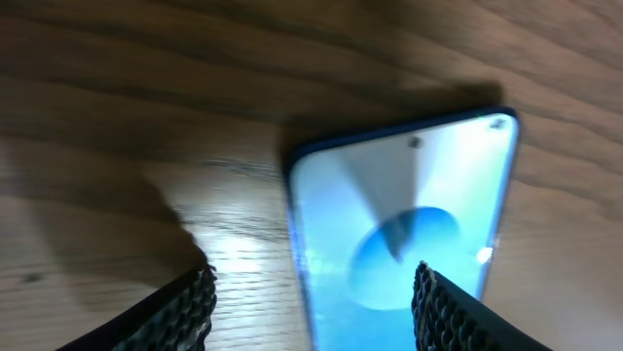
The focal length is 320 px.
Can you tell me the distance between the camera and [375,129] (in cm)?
9.1

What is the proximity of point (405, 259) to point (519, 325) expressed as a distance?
0.12m

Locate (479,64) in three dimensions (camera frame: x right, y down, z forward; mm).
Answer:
(49, -33, 94)

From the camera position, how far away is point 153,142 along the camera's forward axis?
7.3 cm

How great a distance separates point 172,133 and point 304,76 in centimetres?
3.4

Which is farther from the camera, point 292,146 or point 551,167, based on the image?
point 551,167

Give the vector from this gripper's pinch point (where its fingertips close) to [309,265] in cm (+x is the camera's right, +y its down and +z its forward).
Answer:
(-0.1, -0.6, 0.2)

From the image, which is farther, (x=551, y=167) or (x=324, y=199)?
(x=551, y=167)

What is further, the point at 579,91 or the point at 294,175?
the point at 579,91

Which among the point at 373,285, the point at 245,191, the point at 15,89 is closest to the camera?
the point at 15,89

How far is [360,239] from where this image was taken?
0.10 meters

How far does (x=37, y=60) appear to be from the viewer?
0.06 m

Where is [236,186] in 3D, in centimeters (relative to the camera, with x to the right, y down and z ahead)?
(-2.1, 0.3, 8.5)

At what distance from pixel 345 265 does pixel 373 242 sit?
0.01m

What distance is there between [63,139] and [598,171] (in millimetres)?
192

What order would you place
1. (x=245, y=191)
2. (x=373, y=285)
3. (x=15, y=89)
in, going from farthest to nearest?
1. (x=373, y=285)
2. (x=245, y=191)
3. (x=15, y=89)

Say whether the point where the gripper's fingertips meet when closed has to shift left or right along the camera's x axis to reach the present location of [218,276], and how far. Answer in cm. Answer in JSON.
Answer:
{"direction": "left", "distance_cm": 2.8}

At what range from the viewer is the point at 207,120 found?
75 mm

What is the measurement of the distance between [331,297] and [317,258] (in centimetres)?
1.9

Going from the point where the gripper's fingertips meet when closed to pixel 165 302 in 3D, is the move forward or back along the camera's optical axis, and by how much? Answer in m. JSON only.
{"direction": "back", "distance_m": 0.023}

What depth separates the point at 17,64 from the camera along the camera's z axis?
59 mm

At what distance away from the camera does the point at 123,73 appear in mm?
65

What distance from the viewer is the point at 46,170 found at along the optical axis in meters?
0.07

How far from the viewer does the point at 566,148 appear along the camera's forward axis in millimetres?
124

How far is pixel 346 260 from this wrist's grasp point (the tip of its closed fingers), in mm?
14

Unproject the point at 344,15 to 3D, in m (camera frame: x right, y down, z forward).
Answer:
(0.007, -0.038, 0.075)

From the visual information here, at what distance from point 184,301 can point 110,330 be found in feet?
0.07
